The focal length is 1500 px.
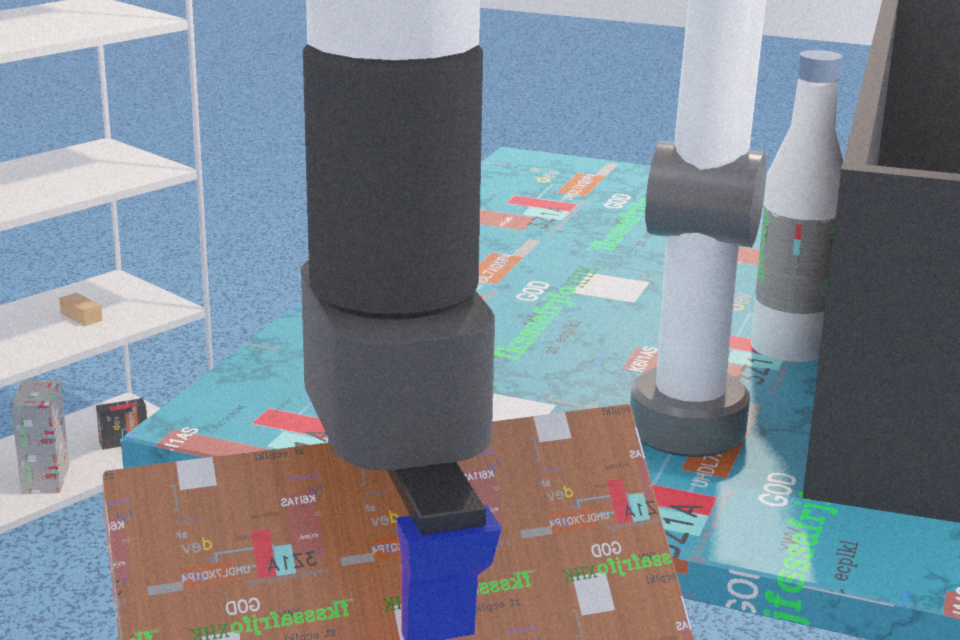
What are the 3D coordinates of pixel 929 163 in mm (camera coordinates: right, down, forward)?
(431, -150, 1439)

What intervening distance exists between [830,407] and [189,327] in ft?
7.424

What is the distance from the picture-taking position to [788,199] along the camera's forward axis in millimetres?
1105

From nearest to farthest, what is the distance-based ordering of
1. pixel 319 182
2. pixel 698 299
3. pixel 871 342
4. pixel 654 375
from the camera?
pixel 319 182 < pixel 871 342 < pixel 698 299 < pixel 654 375

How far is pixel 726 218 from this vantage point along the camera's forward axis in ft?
3.093

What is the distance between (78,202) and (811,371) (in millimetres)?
1413

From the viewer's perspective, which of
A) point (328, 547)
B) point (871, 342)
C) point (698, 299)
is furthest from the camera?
point (698, 299)

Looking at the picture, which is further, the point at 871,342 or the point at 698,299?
the point at 698,299

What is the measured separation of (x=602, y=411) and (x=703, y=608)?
1724 millimetres

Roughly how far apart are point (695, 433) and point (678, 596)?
20.58 inches

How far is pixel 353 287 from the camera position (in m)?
0.417

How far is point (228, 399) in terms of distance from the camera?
107.5 cm

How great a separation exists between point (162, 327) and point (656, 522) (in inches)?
79.67

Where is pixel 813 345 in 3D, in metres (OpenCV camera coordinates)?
(0.255, 0.020, 1.148)

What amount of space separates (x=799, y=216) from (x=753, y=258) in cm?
24.9

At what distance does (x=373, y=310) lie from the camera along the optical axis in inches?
16.46

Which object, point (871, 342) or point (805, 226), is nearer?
point (871, 342)

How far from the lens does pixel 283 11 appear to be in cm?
585.4

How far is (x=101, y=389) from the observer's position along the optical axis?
2777 mm

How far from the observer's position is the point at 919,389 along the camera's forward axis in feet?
2.984

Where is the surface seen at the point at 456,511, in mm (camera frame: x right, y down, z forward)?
(-6, 51, 403)

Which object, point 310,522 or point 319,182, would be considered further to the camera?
point 310,522

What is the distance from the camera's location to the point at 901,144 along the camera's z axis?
1.440 metres
